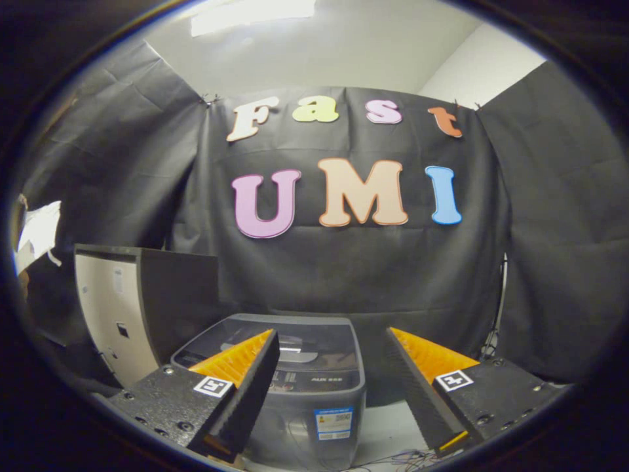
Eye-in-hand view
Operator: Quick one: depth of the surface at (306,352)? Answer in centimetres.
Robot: Approx. 38.1 centimetres.
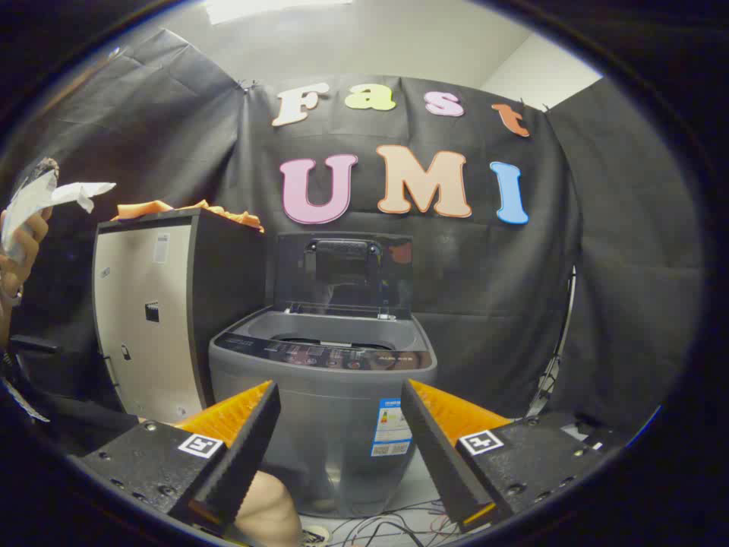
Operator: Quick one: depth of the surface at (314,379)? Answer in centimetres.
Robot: Approx. 29.8 centimetres.
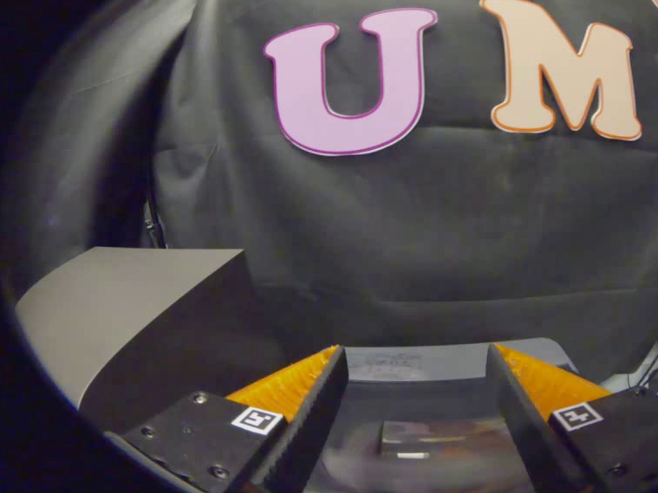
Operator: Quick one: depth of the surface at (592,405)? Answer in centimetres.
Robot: Approx. 4.5 centimetres.
